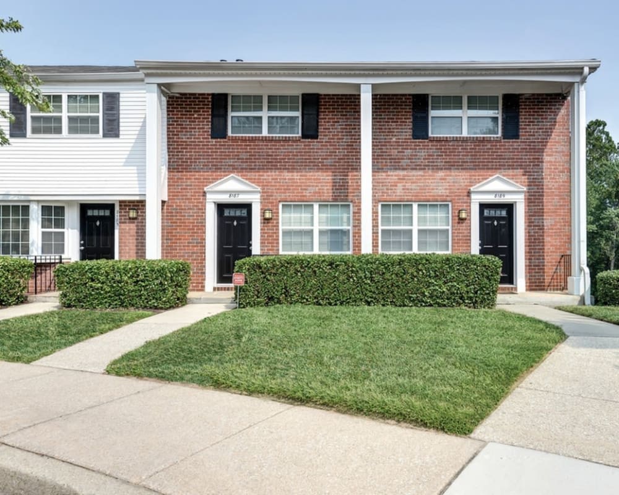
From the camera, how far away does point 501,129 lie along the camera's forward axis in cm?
1269

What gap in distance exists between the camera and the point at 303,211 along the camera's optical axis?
12.8 m

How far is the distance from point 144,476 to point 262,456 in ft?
2.48

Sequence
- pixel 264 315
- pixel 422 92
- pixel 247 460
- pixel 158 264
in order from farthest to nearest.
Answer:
pixel 422 92
pixel 158 264
pixel 264 315
pixel 247 460

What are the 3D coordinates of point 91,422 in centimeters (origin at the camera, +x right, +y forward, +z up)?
(-177, 404, -142)

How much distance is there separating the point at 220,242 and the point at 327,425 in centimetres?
934

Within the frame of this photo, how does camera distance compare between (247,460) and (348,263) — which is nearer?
(247,460)

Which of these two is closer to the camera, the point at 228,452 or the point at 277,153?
the point at 228,452

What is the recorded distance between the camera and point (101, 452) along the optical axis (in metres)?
3.46

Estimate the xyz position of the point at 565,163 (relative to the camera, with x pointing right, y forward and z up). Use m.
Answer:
(6.51, 12.70, 2.15)

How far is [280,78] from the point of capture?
37.9 ft

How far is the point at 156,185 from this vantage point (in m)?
11.6

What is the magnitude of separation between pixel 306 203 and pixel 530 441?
9632 millimetres

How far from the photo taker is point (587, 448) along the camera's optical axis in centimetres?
348

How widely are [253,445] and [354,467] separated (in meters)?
0.77

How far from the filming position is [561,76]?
11.4 m

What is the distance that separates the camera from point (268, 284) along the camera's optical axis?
383 inches

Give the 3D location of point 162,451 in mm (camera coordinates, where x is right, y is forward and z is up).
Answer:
(-1018, 3455, -1416)

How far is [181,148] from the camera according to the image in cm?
1277

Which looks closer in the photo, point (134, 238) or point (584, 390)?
point (584, 390)

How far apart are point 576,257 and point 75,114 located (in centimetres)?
1272

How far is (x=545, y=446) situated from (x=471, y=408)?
684mm

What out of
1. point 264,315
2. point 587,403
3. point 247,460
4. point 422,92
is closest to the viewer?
point 247,460
